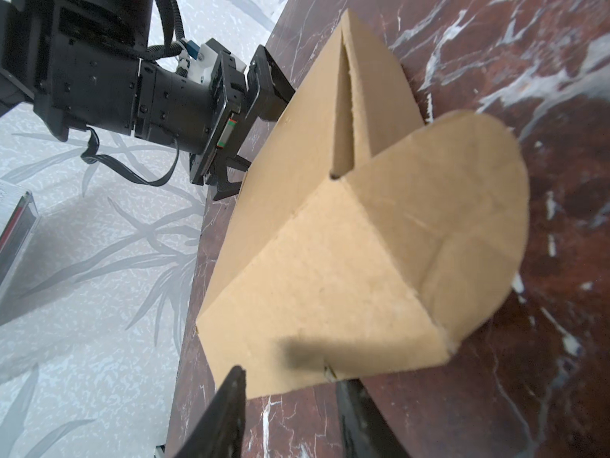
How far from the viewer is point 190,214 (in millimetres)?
718

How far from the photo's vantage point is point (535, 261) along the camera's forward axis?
0.103 metres

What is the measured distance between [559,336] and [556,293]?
13 mm

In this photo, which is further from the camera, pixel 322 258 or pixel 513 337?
pixel 513 337

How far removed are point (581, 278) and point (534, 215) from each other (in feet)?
0.082

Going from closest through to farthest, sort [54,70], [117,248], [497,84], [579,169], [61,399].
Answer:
[579,169] → [497,84] → [54,70] → [61,399] → [117,248]

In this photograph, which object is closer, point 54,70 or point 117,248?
point 54,70

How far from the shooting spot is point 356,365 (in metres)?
0.081

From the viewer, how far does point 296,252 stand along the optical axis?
8.4 cm

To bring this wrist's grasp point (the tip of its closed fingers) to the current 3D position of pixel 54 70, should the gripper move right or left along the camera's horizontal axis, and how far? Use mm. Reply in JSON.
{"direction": "left", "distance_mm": 155}

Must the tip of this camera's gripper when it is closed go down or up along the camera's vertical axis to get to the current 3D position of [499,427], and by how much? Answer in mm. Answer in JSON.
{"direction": "down", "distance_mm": 17}

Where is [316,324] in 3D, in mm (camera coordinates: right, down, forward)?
(3, 30, 87)

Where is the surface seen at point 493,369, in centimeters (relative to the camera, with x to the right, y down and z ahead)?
(7.3, 5.1, 10.5)

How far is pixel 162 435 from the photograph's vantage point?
1.747ft

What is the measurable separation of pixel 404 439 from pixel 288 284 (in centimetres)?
9.8

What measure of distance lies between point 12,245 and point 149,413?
40.9 cm

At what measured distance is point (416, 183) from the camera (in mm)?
69

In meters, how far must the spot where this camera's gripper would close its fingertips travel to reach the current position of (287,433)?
0.137

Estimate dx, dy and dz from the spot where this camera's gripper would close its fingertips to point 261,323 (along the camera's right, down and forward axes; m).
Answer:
(-0.011, -0.015, 0.012)

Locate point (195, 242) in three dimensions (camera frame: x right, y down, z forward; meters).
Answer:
(-0.311, 0.036, 0.702)

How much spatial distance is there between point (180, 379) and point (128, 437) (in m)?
0.182

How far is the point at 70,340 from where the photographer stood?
0.492 metres

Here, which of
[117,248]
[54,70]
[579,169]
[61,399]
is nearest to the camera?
[579,169]

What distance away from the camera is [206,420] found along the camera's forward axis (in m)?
0.067

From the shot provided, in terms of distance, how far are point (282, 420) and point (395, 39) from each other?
0.287 metres

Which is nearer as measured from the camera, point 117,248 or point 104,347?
point 104,347

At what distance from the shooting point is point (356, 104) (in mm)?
98
